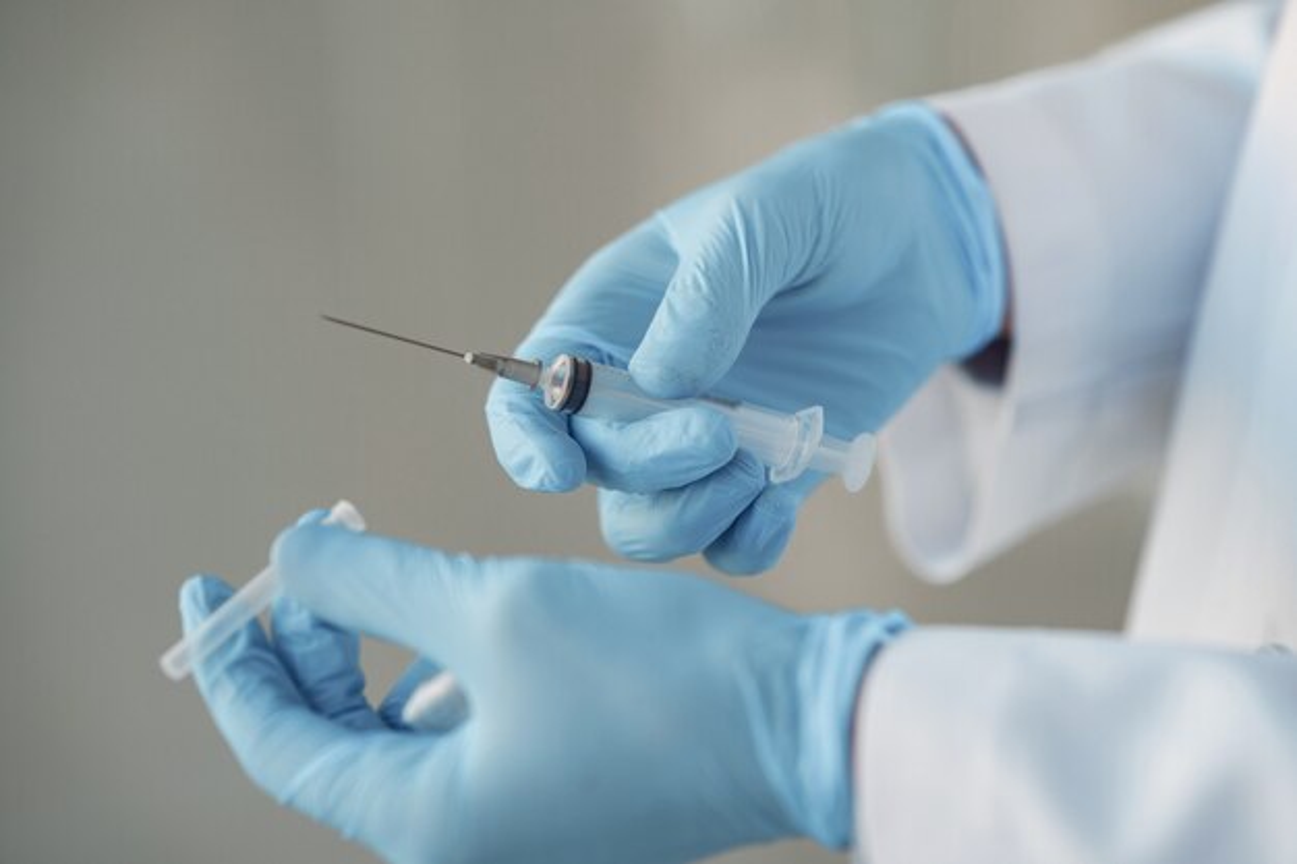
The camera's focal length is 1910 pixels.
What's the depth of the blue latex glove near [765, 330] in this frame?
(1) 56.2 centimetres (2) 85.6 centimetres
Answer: 1
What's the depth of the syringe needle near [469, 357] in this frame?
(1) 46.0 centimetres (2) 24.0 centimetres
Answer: 1
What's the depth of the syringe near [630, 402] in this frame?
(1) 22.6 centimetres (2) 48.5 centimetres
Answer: 2
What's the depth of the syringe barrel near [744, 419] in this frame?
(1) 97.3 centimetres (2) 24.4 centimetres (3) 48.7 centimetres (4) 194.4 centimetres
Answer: 3
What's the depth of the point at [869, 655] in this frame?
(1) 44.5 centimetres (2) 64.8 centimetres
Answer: 1
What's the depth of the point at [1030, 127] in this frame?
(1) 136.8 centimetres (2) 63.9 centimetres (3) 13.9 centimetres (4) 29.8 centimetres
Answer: 2
